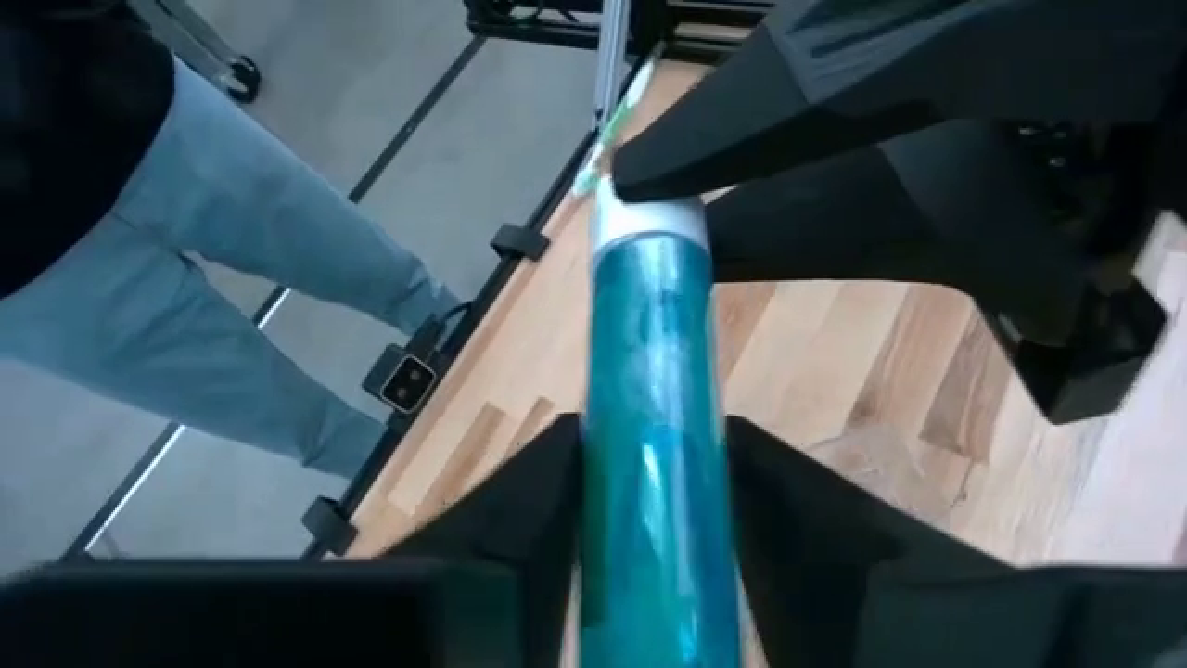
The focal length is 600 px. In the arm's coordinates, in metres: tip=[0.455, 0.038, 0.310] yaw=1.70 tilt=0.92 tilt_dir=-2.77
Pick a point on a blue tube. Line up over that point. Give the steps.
Blue tube: pixel (657, 539)
Spot straight below the gripper: (652, 438)
Error right in the image ≈ 0.006 m
Error up in the image ≈ -0.023 m
Image right, in the arm's axes = (cos(yaw), sin(yaw)) = (cos(1.70), sin(1.70)) = (-0.129, 0.992)
Image up, in the arm's axes = (-sin(yaw), cos(yaw)) = (-0.992, -0.129)
Move = error right × image right + error up × image up = 0.006 × (-0.129, 0.992) + (-0.023) × (-0.992, -0.129) = (0.022, 0.009) m
Target = tip + move = (0.455, 0.038) + (0.022, 0.009) = (0.477, 0.047) m
Distance to move = √(0.022² + 0.009²) = 0.024 m
Lined up already (within 0.02 m)? 0.024 ≥ 0.02, so no
